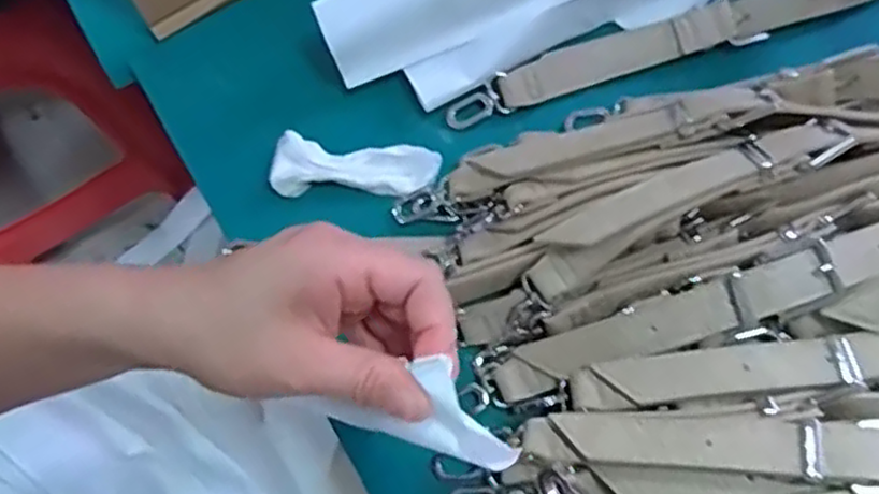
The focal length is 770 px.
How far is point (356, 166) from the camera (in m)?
0.444
